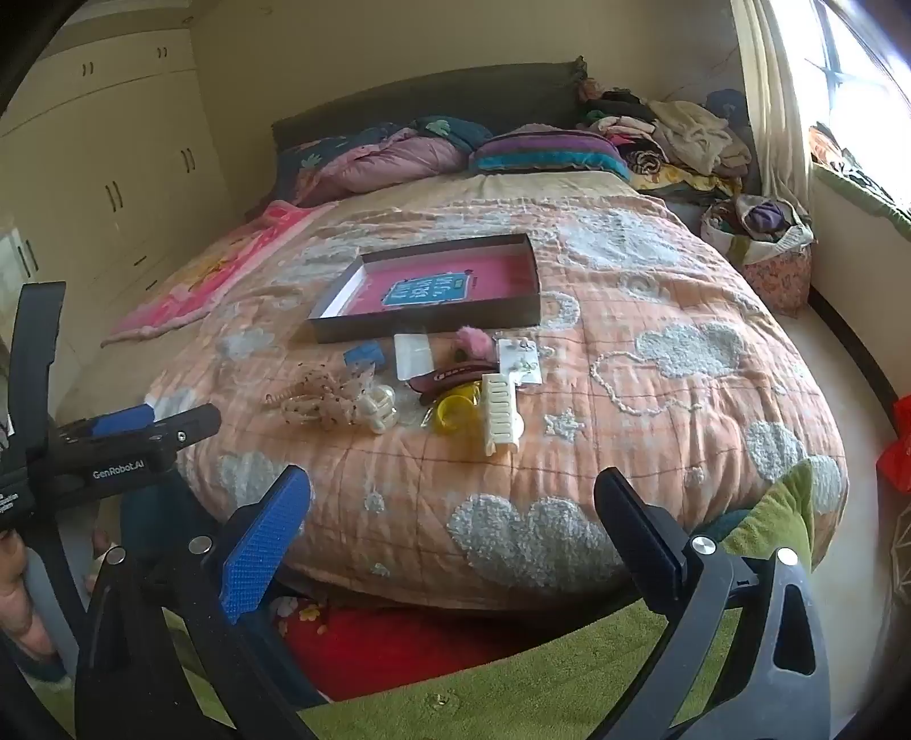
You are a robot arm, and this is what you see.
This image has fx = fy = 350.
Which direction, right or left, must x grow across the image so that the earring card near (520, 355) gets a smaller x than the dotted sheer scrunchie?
left
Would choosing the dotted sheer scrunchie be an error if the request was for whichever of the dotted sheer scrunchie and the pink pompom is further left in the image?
no
